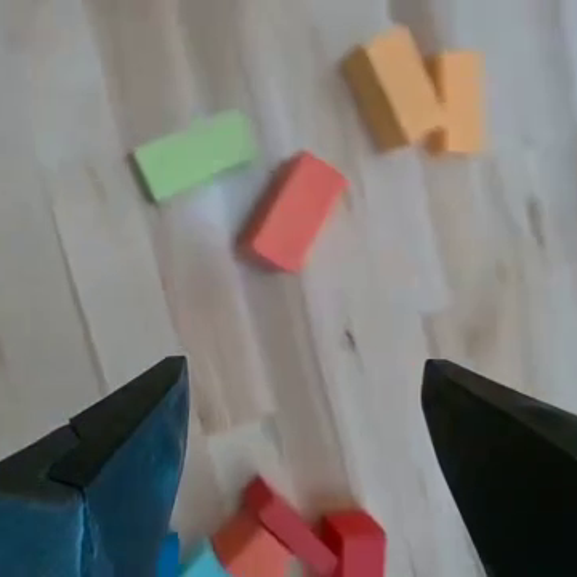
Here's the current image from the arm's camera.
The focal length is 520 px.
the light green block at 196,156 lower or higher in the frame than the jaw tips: higher
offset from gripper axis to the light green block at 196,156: 4.6 cm left, 2.7 cm up
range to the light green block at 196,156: 27.1 cm
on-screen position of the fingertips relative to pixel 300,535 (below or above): above
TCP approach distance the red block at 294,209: 17.6 cm
